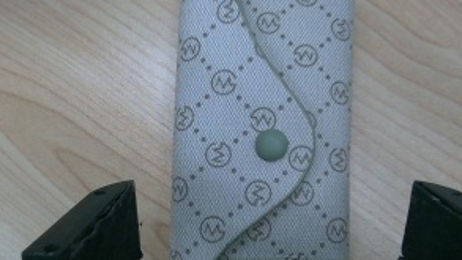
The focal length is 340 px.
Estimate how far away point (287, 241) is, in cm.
11.8
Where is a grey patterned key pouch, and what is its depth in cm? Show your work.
Location: (260, 210)
Edges: (174, 160), (348, 164)
Size in pixels = sqrt((348 - 174)^2 + (164 - 160)^2) = 174 px
Physical size ≈ 6.1 cm
Distance from the camera = focal length * physical size / size in pixels = 340 * 6.1 / 174 = 11.9 cm
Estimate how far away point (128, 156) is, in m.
0.137
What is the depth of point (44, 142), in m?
0.136
